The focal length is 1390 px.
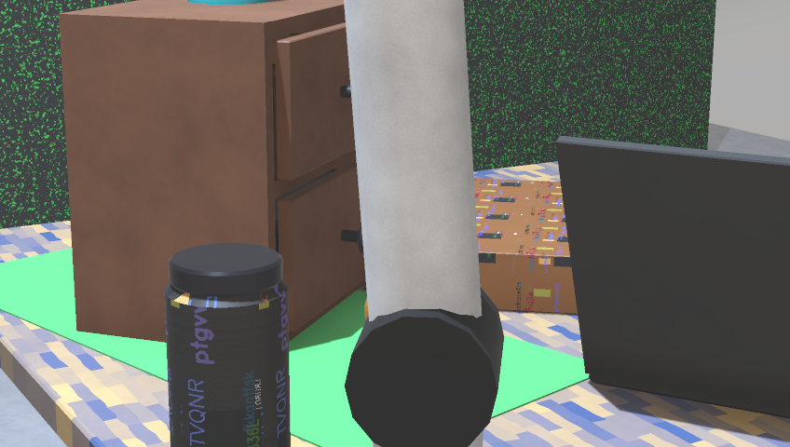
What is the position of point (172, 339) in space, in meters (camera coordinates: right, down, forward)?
(-0.131, 0.068, 0.820)

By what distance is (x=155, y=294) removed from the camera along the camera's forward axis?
109.7cm

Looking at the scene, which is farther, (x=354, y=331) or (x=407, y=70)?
(x=354, y=331)

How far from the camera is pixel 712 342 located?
95.1 cm

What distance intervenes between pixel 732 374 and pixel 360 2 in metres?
0.430

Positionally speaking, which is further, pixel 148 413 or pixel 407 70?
pixel 148 413

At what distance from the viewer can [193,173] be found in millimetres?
1060

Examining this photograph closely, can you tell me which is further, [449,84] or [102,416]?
[102,416]

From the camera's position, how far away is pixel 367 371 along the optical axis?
0.710 m

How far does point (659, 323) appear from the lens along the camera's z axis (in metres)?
0.963

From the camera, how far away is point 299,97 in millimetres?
1055

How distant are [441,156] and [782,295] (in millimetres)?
318

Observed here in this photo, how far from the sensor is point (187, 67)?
3.415ft

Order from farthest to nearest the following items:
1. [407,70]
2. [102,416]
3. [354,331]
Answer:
1. [354,331]
2. [102,416]
3. [407,70]

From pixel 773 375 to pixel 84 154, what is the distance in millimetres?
545

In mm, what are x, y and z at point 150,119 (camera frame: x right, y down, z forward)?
(-187, -79, 1062)

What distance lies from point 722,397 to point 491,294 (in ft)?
0.866

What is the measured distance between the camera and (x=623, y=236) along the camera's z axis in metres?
0.933

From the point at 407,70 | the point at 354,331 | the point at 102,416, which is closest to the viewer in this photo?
the point at 407,70

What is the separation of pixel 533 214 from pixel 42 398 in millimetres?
502

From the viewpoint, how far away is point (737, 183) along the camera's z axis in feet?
2.848

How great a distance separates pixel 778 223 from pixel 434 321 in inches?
11.18

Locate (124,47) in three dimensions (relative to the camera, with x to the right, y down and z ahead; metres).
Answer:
(-0.206, -0.133, 1.055)
